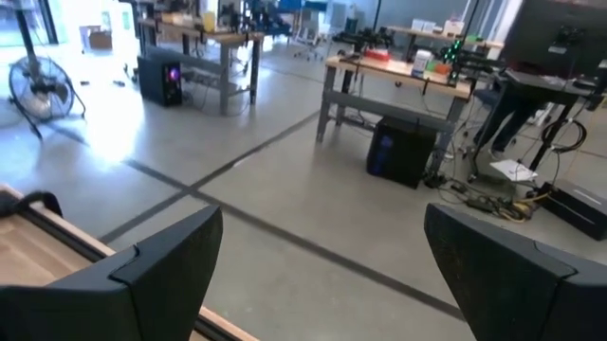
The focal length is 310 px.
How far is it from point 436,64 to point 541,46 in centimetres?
74.7

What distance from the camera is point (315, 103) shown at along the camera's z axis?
165.88 inches

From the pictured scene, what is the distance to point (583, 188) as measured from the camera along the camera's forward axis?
9.790 feet

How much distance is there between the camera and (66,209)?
1947 millimetres

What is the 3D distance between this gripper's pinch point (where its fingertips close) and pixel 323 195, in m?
2.359

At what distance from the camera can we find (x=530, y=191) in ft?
9.433

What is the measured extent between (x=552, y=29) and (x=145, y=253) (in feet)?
10.237

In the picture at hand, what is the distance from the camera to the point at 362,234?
6.958 feet

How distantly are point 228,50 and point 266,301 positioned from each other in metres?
2.629

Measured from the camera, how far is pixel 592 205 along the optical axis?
8.208ft

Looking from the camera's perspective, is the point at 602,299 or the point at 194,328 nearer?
the point at 602,299

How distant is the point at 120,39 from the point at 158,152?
3589mm

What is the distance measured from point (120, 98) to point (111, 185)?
1.782 metres

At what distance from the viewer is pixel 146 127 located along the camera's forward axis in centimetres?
305.2

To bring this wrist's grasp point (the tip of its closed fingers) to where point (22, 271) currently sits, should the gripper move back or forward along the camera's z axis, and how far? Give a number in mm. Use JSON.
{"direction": "forward", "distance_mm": 442}

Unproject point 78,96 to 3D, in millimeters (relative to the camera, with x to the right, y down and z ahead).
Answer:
(-2347, -766, 3210)

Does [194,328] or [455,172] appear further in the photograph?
[455,172]

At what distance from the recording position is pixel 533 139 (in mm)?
3831

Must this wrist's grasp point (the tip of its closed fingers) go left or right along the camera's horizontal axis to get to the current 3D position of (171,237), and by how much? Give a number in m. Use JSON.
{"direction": "left", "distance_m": 0.044}

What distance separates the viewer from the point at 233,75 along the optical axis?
12.881 ft

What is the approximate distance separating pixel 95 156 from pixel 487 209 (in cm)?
329.3

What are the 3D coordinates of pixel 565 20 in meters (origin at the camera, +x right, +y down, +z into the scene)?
(1.947, -1.094, 2.249)

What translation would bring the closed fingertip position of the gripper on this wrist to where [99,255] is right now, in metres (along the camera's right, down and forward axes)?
(-0.403, 0.149, 0.483)

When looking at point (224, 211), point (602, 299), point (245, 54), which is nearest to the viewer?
point (602, 299)

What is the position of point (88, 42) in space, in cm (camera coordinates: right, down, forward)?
(-340.4, -203.0, 488.1)

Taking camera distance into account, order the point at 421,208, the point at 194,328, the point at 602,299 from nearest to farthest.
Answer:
the point at 602,299, the point at 194,328, the point at 421,208

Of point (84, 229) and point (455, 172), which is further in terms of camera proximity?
point (455, 172)
